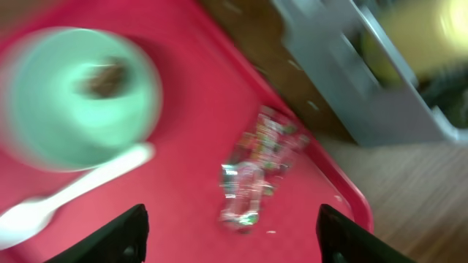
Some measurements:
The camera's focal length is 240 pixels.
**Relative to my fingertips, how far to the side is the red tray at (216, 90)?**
1.9 cm to the left

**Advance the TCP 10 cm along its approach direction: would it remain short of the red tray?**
Yes

